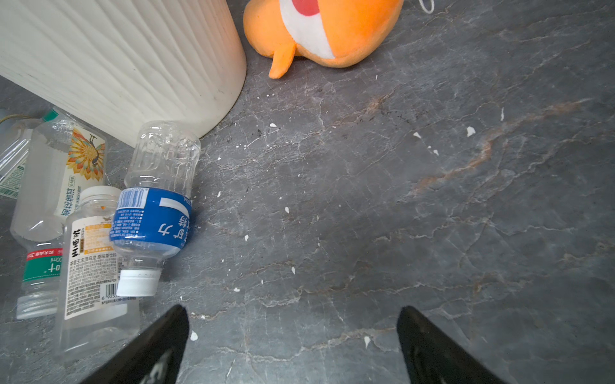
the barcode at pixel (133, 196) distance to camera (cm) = 19.4
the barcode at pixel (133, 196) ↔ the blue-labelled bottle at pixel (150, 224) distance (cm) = 3.0
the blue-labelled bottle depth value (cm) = 19.0
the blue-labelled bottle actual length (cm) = 16.4
